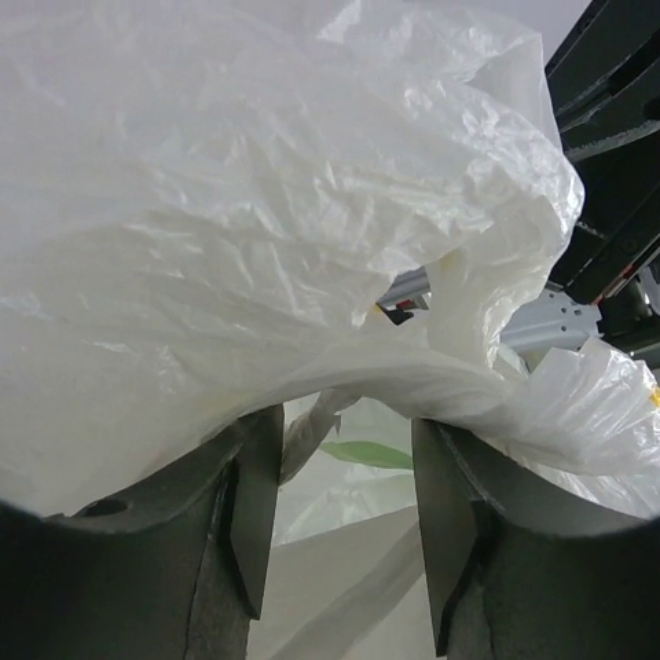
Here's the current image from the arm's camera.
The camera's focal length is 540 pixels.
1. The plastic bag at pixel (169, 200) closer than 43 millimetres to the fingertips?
No
